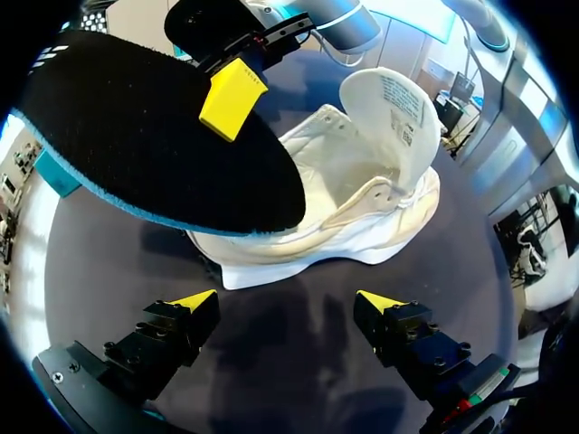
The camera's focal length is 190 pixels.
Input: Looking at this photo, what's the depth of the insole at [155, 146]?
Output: around 4.8 centimeters
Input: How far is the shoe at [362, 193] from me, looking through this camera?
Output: around 9.7 centimeters
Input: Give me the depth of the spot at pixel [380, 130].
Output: around 11.7 centimeters
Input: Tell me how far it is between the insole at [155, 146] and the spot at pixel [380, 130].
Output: around 13.7 centimeters
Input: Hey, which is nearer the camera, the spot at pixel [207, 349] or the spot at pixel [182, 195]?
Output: the spot at pixel [182, 195]
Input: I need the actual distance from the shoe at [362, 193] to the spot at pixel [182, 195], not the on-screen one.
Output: around 8.6 centimeters
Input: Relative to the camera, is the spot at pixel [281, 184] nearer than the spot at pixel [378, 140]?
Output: yep
